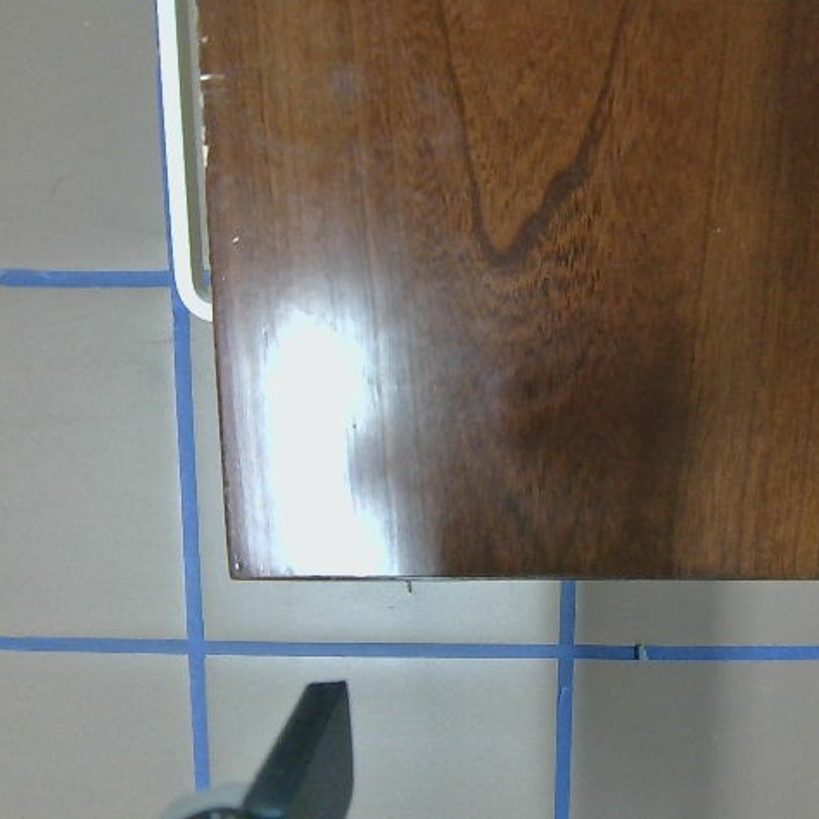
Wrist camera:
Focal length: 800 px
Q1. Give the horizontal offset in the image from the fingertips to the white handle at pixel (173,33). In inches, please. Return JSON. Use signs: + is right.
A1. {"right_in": -6.0}

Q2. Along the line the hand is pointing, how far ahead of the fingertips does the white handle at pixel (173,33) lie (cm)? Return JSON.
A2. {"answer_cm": 17.6}

